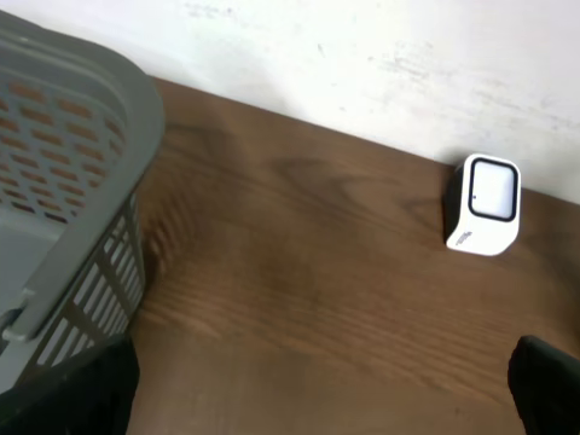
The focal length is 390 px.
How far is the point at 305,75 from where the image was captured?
561 mm

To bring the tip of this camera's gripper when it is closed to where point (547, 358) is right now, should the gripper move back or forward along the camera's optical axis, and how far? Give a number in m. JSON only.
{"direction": "back", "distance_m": 0.017}

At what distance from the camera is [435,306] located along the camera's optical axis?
0.506 m

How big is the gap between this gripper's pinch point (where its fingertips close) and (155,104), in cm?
23.2

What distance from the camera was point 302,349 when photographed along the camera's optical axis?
0.458m

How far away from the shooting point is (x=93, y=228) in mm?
232

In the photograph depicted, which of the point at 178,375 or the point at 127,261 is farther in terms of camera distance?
the point at 178,375

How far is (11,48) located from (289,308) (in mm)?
356

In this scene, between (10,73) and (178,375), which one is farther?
(178,375)

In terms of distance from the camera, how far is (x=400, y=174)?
605 millimetres

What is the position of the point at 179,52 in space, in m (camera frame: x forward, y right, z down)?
(0.586, -0.161, -0.241)

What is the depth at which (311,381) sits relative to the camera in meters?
0.443

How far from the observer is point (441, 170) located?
621mm

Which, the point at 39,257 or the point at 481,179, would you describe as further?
the point at 481,179

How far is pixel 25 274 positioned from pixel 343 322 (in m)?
0.366

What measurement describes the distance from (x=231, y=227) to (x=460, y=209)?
1.007 ft

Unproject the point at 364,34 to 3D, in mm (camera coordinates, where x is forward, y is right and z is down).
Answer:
(484, 93, -229)

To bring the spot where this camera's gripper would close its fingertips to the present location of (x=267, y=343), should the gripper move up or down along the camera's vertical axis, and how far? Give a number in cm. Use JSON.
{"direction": "down", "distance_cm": 11.2}

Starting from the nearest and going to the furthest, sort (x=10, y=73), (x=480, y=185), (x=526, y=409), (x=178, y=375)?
(x=526, y=409) → (x=10, y=73) → (x=178, y=375) → (x=480, y=185)

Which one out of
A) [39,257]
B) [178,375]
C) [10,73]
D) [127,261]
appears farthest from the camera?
[39,257]

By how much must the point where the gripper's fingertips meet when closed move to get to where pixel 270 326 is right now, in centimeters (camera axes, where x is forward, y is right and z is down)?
(37.2, -2.9, 9.5)

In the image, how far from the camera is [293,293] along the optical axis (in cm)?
49.0

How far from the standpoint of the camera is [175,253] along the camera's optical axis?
496mm

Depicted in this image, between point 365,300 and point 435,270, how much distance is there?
116 mm

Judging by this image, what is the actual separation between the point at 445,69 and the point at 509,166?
164 mm

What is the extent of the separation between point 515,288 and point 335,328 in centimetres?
27.5

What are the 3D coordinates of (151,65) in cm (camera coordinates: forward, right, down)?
(62.1, -21.2, -23.4)
